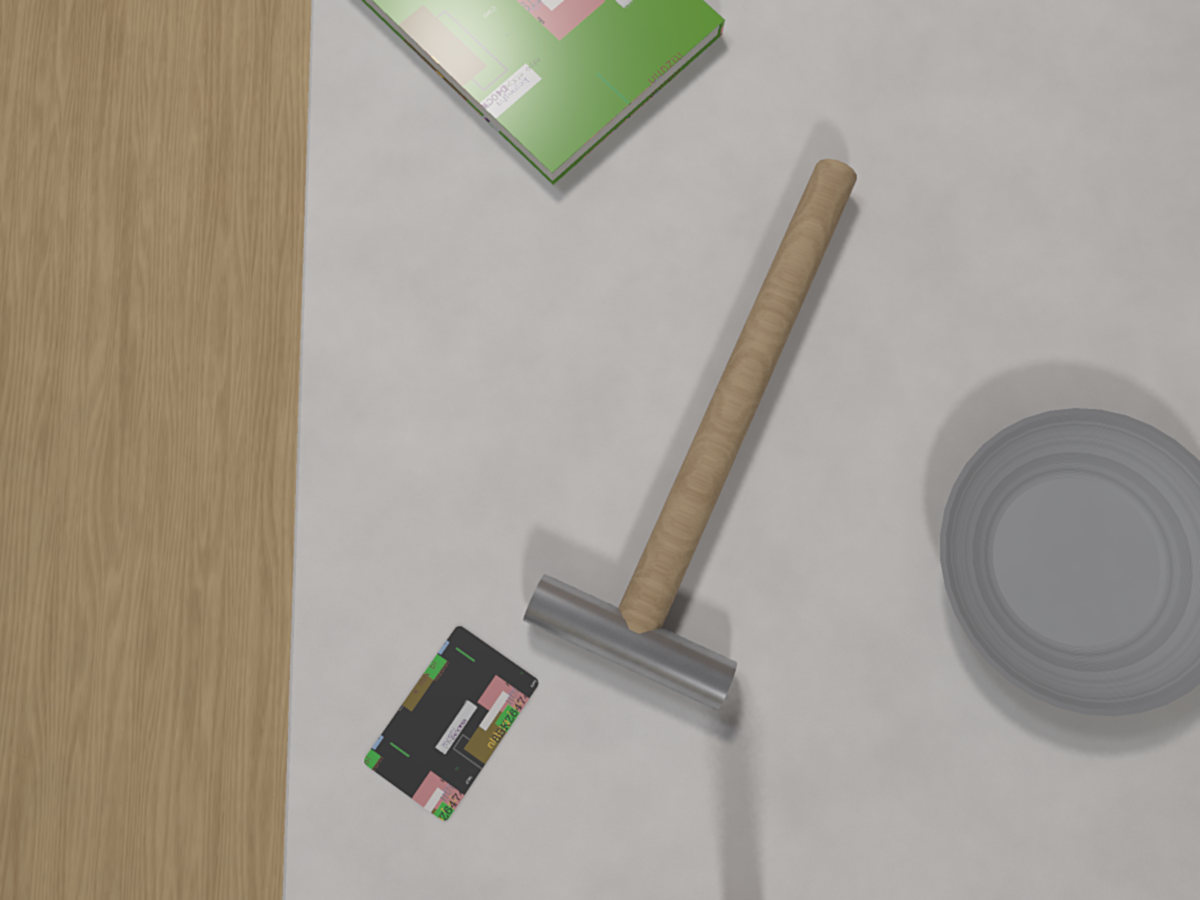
Query: Of the hammer seen at 702,476 and the surface at 139,586, which is a longer way from the camera?
Result: The surface at 139,586.
Query: Of the card seen at 451,723 and the surface at 303,22, which is a longer way from the camera?
Result: The surface at 303,22.
Query: Of the surface at 187,112 and the surface at 1171,534, which is a longer way from the camera?
Result: The surface at 187,112.
Query: Please estimate how far the surface at 1166,891 lies from the plate seen at 1080,560. No need to be exact.
Result: 17 cm.
Query: How much distance separates the camera from the surface at 498,299? No need to be exact.
Result: 58 cm.
Query: what depth is the plate seen at 1080,560 at
No need to be exact.
Result: 55 cm.
Query: Using depth, how far is the surface at 547,626 from the hammer seen at 702,476? No need to be exact.
Result: 11 cm.
